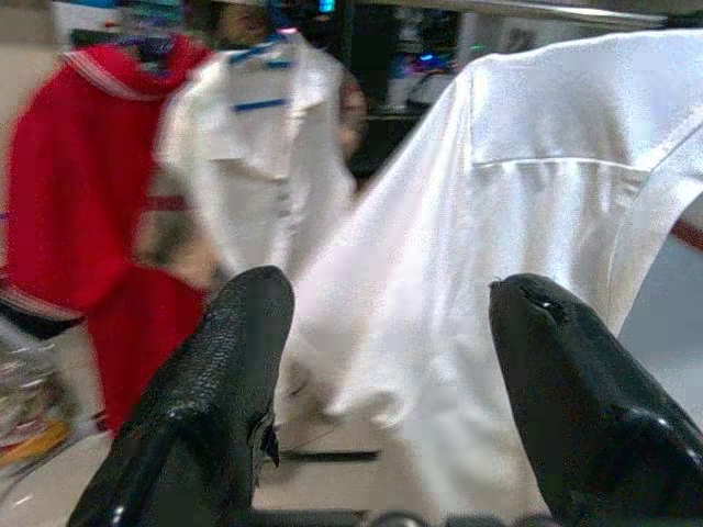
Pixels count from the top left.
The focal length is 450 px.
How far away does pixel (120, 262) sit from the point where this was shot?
I'd say 0.507 metres.
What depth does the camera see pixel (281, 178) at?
0.575 metres, roughly.
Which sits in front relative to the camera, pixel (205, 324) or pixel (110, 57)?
Pixel (205, 324) sits closer.
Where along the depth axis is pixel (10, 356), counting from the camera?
I'd say 0.864 metres.
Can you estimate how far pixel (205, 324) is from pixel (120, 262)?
Close to 0.499 metres.
